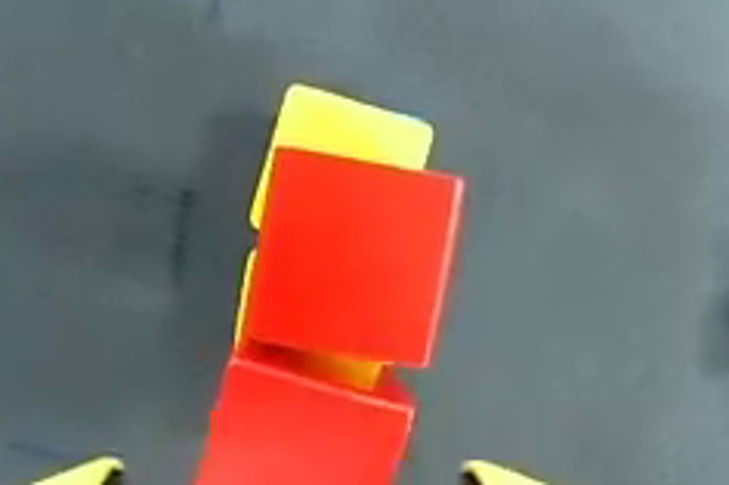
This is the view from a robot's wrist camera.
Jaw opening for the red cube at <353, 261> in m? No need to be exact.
0.03
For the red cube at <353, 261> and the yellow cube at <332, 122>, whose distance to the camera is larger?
yellow cube
